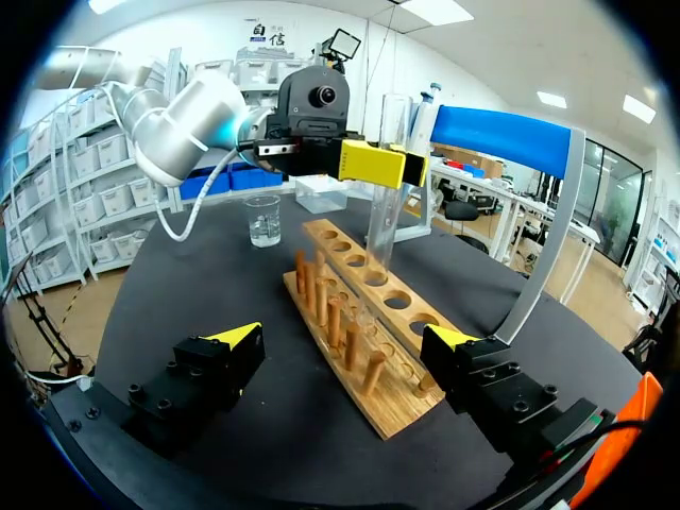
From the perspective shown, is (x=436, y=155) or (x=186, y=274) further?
(x=436, y=155)

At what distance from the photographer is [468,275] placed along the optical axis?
13.49 inches

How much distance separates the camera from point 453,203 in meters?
1.427

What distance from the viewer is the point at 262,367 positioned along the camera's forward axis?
18.8 centimetres

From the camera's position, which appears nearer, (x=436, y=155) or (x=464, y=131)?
(x=464, y=131)

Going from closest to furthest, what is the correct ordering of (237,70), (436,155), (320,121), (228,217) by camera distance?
(320,121) → (228,217) → (237,70) → (436,155)

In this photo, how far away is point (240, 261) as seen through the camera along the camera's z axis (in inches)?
13.64

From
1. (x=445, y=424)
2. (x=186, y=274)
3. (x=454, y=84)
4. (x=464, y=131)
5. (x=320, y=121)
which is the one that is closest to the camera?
(x=445, y=424)

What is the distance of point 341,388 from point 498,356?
0.157 metres

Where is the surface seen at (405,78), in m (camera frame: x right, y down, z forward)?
(0.820, -2.297, 2.306)

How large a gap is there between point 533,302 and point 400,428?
0.190 meters

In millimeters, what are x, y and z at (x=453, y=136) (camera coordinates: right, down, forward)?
(156, -161, 267)

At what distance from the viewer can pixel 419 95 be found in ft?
8.275

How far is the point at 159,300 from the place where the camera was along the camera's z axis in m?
0.240

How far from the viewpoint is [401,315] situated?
15.2cm

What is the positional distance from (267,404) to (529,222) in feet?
12.851

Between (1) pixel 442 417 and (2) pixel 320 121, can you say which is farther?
(2) pixel 320 121

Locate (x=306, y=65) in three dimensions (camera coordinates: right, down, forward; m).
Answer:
(-0.305, -1.466, 1.337)

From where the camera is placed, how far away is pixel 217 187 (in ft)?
4.768

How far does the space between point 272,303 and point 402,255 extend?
238 mm

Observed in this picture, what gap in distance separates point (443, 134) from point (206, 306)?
413 millimetres

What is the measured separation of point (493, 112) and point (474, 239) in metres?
1.454

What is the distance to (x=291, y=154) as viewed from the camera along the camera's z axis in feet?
0.570
